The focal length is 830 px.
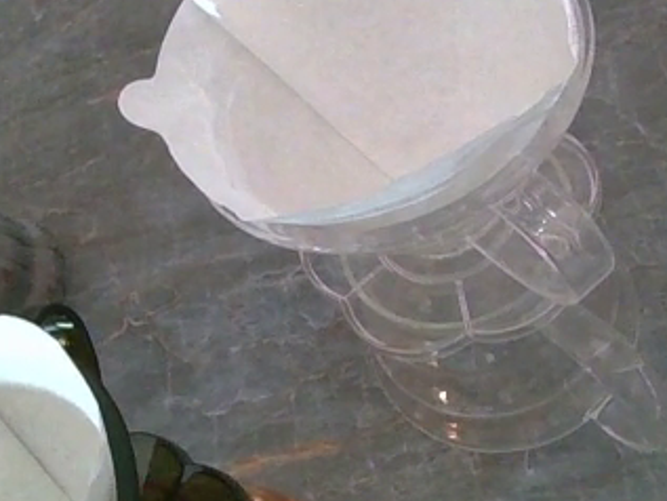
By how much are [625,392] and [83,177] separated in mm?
326

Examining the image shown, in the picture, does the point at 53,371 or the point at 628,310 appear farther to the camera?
the point at 628,310

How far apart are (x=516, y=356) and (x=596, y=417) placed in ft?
0.129

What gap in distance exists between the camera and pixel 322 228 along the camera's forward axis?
0.590 ft

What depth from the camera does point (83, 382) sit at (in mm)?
190

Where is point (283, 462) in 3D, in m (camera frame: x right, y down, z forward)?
(-0.022, 0.090, 0.353)

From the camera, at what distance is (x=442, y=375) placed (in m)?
0.341

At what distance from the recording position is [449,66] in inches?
9.36

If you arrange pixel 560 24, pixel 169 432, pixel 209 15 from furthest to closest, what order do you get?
pixel 169 432 → pixel 209 15 → pixel 560 24

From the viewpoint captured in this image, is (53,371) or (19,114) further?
(19,114)

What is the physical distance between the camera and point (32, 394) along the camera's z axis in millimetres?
215

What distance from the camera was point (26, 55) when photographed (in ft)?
1.853

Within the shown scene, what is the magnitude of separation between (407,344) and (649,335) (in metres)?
0.126

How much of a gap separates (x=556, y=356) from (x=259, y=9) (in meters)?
0.187

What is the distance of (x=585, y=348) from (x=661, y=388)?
0.106ft

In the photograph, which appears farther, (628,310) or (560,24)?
(628,310)

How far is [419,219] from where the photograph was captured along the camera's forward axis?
0.179m

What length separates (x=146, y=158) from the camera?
1.555 ft

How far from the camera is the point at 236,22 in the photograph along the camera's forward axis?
0.222m

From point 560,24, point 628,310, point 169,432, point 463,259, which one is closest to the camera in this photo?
point 560,24

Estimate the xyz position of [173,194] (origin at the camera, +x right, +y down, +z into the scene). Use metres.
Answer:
(-0.087, -0.031, 0.452)

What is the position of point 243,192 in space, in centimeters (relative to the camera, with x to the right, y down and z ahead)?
(-2.2, -1.4, 20.2)
